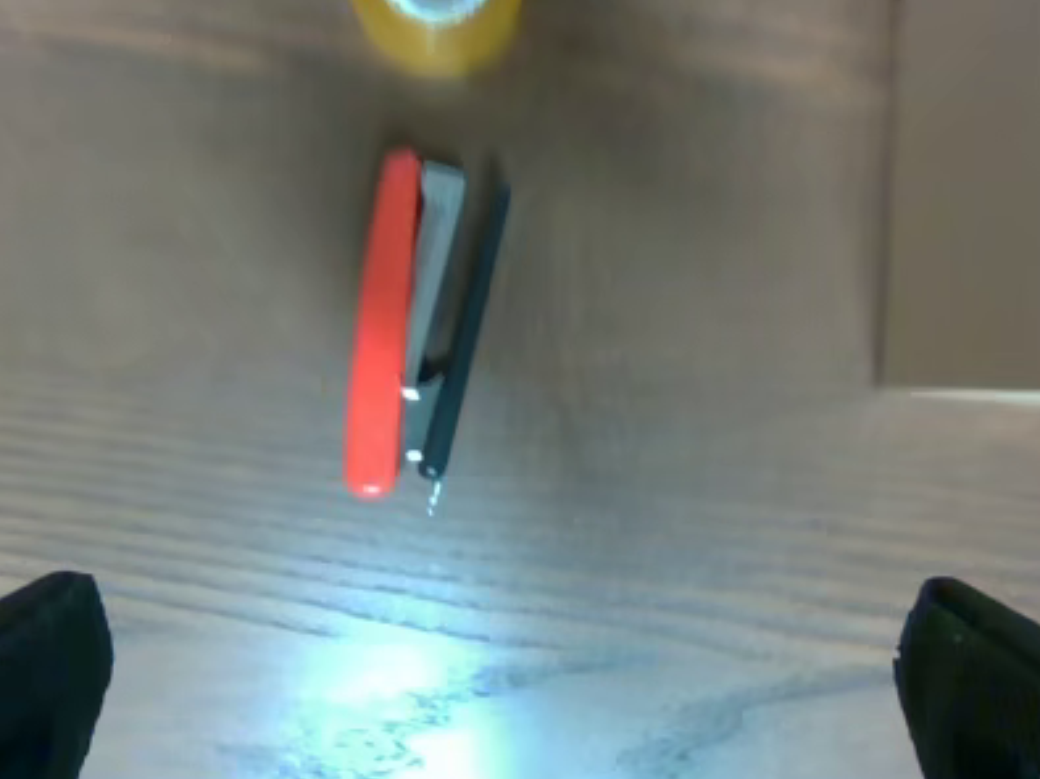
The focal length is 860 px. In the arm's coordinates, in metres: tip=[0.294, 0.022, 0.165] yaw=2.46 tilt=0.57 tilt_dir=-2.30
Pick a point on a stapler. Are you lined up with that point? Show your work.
Stapler: at (404, 388)
Where the gripper would land: (474, 488)
Error right in the picture ≈ -0.021 m
Error up in the picture ≈ 0.031 m
Picture right, in the arm's axes = (cos(yaw), sin(yaw)) = (cos(2.46), sin(2.46)) = (-0.777, 0.630)
Picture up, in the arm's axes = (-sin(yaw), cos(yaw)) = (-0.630, -0.777)
Move = error right × picture right + error up × picture up = -0.021 × (-0.777, 0.630) + 0.031 × (-0.630, -0.777) = (-0.003, -0.037) m
Target = tip + move = (0.294, 0.022) + (-0.003, -0.037) = (0.291, -0.015) m
Length of the move = √((-0.003)² + (-0.037)²) = 0.037 m
Lined up (within 0.02 m)? 0.037 ≥ 0.02, so no
